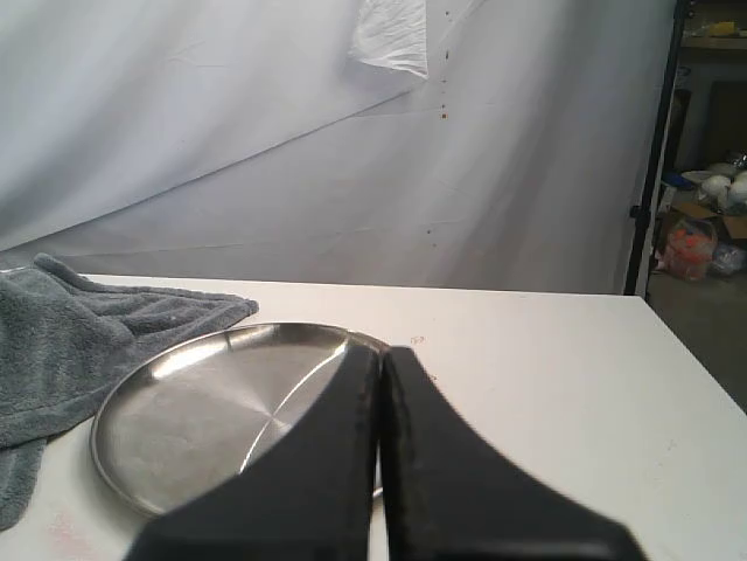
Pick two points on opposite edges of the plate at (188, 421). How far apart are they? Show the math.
True size ≈ 24.7 cm
Opposite edges: (100, 474), (339, 327)
Size in pixels = √((339 − 100)² + (474 − 327)²) = 281 px
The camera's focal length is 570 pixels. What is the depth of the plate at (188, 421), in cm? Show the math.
Distance = focal length × true size ÷ size in pixels = 570 × 24.7 ÷ 281 = 50.1 cm
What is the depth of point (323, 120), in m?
1.15
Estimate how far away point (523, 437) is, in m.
0.46
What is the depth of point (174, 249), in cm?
123.2
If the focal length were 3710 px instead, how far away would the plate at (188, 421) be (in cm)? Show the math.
Distance = focal length × true size ÷ size in pixels = 3710 × 24.7 ÷ 281 = 326.1 cm
